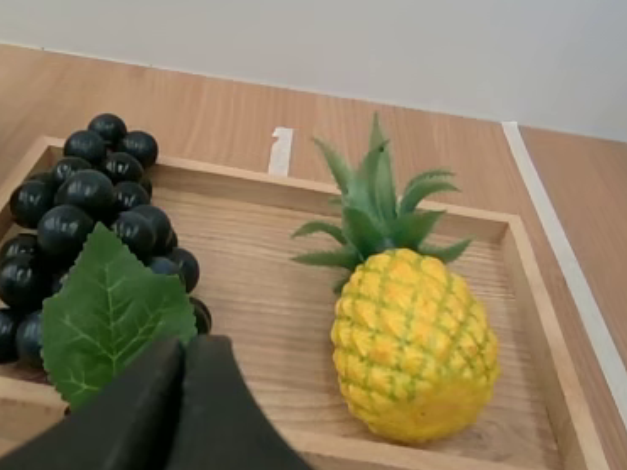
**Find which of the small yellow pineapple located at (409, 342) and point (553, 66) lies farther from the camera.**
Point (553, 66).

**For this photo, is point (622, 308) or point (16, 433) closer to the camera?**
Point (16, 433).

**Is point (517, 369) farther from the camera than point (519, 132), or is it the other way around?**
Point (519, 132).

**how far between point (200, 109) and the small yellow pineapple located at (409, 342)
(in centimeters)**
27 cm.

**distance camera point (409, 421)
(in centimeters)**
23 cm.

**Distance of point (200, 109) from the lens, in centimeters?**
44 cm.

